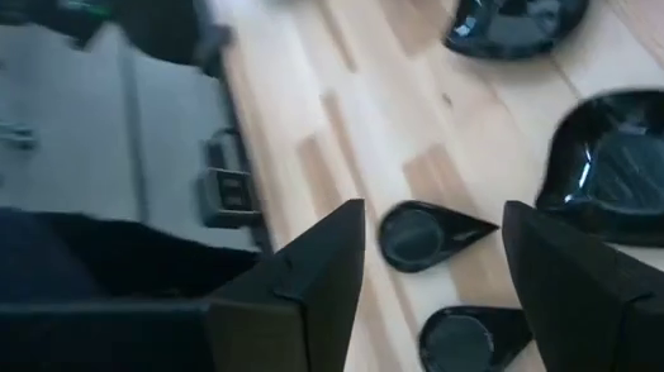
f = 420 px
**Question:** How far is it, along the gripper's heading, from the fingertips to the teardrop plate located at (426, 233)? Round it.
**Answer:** 15 cm

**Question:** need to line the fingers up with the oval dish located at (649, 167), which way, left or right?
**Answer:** right

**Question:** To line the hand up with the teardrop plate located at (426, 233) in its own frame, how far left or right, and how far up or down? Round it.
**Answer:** right by 1 cm, down by 10 cm

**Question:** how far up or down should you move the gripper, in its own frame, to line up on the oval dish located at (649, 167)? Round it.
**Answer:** down by 3 cm

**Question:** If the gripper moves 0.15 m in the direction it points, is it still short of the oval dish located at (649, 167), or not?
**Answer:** no

